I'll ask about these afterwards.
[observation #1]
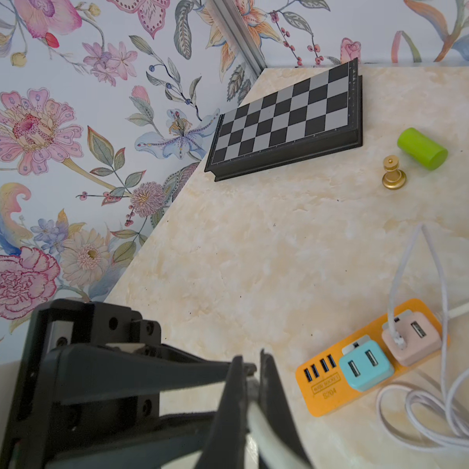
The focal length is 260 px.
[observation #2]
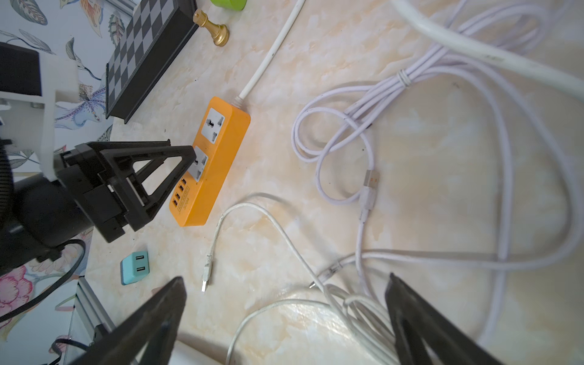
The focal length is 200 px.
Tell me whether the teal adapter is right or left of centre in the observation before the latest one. right
